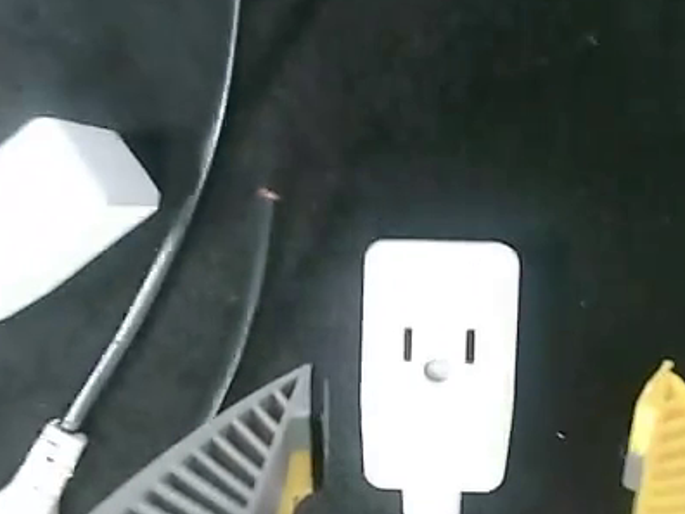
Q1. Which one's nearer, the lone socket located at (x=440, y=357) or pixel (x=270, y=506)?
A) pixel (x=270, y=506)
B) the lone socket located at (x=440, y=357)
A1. A

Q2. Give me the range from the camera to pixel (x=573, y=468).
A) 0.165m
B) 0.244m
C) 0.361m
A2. A

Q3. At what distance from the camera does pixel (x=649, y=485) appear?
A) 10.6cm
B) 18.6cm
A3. A

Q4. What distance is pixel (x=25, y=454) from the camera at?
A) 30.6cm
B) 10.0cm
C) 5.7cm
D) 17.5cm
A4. D

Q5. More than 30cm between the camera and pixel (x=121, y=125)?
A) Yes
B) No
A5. B

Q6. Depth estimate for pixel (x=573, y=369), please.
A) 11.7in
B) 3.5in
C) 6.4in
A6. C

